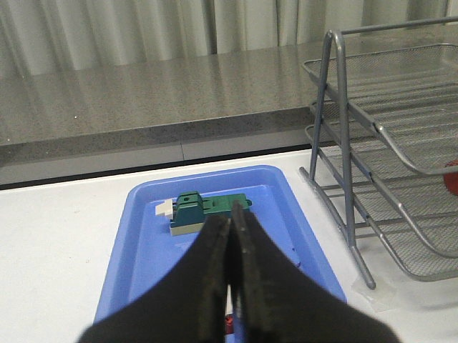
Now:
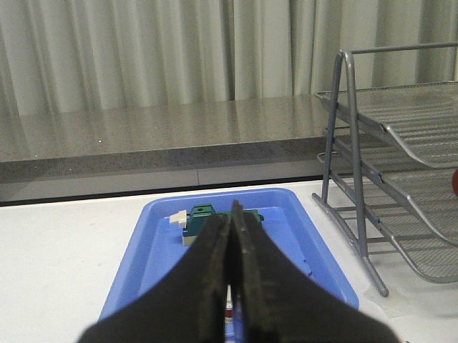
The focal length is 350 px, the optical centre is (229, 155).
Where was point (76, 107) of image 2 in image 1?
[47, 69]
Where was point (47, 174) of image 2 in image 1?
[23, 158]
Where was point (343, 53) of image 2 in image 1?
[332, 34]
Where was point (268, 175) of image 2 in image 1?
[254, 147]
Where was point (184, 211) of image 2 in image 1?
[170, 201]
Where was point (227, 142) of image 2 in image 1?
[211, 116]
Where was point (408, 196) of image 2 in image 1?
[400, 204]
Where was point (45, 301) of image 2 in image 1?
[35, 306]
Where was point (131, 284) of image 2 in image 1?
[120, 289]
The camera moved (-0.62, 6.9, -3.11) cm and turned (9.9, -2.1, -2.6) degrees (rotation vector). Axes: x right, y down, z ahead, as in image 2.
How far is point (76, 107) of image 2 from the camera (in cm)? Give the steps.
In image 1: (47, 69)
Lens distortion: small
Without the rotation = (47, 69) rotated by (-9.9, 2.1, 2.6) degrees = (70, 125)
Disparity in y = 125 - 107 = 18 px
Pixels from centre = 125 - 155 = -30 px
Depth = (focal length * move down - pixels from centre * move ahead) / disparity = (350 * 6.9 - (-30) * (-3.11)) / 18 = (2415 - 93.3) / 18 = 2321.7 / 18 = 129.0 cm
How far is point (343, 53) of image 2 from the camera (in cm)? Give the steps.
In image 1: (332, 34)
Lens distortion: small
Without the rotation = (332, 34) rotated by (-9.9, 2.1, 2.6) degrees = (345, 102)
Disparity in y = 102 - 53 = 49 px
Pixels from centre = 102 - 155 = -53 px
Depth = (focal length * move down - pixels from centre * move ahead) / disparity = (350 * 6.9 - (-53) * (-3.11)) / 49 = (2415 - 164.83) / 49 = 2250.17 / 49 = 45.9 cm
